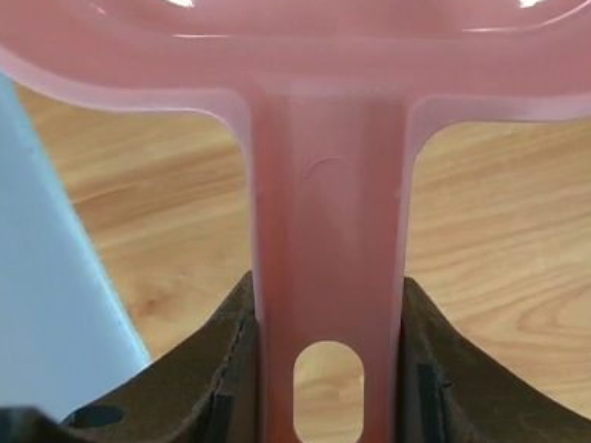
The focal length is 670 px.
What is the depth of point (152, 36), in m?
0.124
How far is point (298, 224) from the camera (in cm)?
10.7
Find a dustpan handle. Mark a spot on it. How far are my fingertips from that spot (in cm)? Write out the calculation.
Where the fingertips would meet: at (332, 288), depth ≈ 14.9 cm
Dustpan handle: at (329, 143), depth ≈ 10.3 cm
Forward = object depth - fingertip depth = 10.3 - 14.9 = -4.6 cm
Right of the fingertips ≈ 0.0 cm
Down from the fingertips ≈ -2.8 cm
Total distance = √(forward² + right² + down²) = √((-4.6)² + 0.0² + (-2.8)²) = 5.4 cm
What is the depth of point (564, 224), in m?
0.222
